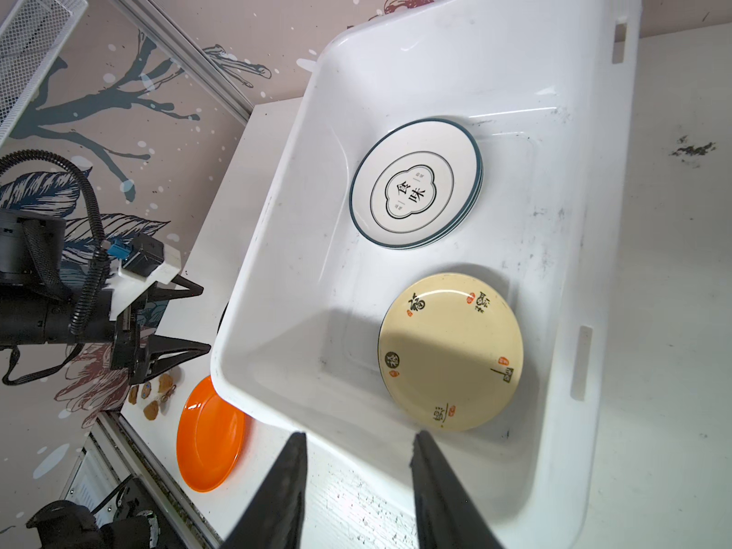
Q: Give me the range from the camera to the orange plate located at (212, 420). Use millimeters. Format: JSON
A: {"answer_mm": 488}
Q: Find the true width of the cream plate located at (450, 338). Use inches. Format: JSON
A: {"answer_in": 5.9}
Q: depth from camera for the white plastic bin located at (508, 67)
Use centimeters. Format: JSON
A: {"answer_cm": 34.6}
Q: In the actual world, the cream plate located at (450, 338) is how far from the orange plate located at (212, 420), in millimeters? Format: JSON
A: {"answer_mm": 396}
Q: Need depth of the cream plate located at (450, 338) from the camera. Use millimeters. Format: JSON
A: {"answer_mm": 335}
